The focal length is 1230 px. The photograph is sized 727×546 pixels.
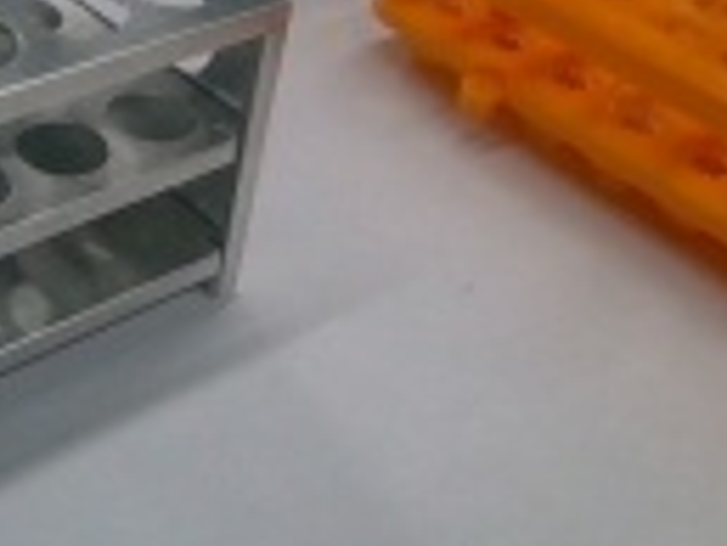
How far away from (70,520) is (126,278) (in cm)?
5.3

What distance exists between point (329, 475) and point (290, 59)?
6.17 inches

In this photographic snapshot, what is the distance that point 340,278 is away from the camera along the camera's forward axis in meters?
0.291

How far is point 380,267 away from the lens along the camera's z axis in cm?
29.8

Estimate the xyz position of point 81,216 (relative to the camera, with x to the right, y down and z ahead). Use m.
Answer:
(-0.052, -0.010, 0.222)

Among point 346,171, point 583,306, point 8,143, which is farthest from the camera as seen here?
point 346,171

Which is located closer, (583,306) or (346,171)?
(583,306)

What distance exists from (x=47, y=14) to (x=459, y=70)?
16.0 centimetres

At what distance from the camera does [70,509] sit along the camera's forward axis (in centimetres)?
22.3

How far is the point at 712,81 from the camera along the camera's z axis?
30.1 centimetres

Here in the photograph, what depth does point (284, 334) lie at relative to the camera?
27.2 cm

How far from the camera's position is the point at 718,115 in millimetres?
299

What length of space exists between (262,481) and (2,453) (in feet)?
0.163

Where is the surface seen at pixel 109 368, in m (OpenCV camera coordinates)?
(-0.053, 0.020, 0.251)

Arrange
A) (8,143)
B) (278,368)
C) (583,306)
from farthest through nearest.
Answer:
1. (583,306)
2. (278,368)
3. (8,143)

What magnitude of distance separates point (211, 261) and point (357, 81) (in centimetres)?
11.3

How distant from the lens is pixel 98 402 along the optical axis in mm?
244

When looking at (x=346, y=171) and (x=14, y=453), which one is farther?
(x=346, y=171)

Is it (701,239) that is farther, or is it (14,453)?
(701,239)

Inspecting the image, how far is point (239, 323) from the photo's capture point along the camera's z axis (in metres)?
0.272

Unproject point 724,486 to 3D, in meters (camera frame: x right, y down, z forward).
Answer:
(0.070, 0.042, 0.269)

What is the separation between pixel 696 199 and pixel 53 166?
0.162 metres

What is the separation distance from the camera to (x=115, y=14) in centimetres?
21.7
